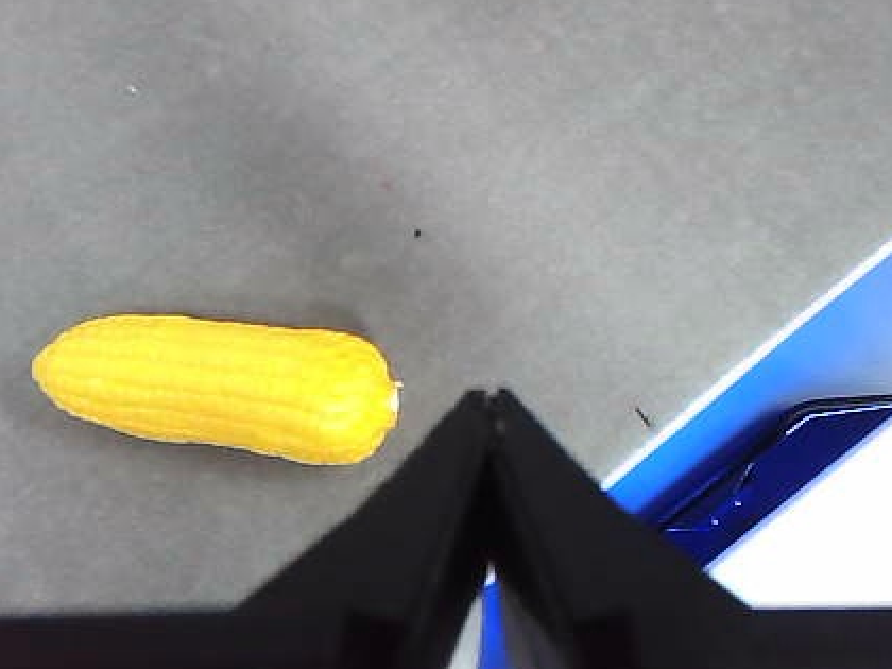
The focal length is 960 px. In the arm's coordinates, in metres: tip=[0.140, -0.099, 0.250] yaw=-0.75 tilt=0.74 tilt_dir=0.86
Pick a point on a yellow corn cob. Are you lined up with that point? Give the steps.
Yellow corn cob: at (213, 387)
Going straight down, the gripper lands at: (520, 561)
Gap right in the picture: about -0.105 m
Gap up in the picture: about 0.055 m
Picture right, in the arm's axes = (cos(yaw), sin(yaw)) = (cos(-0.75), sin(-0.75)) = (0.732, -0.682)
Picture up, in the arm's axes = (-sin(yaw), cos(yaw)) = (0.682, 0.732)
Move = gap right * picture right + gap up * picture up = -0.105 * (0.732, -0.682) + 0.055 * (0.682, 0.732) = (-0.039, 0.112) m
New position = tip + move = (0.140, -0.099) + (-0.039, 0.112) = (0.101, 0.013) m
Distance to move = sqrt((-0.039)^2 + 0.112^2) = 0.119 m
Lined up (within 0.02 m)? 0.119 >= 0.02, so no
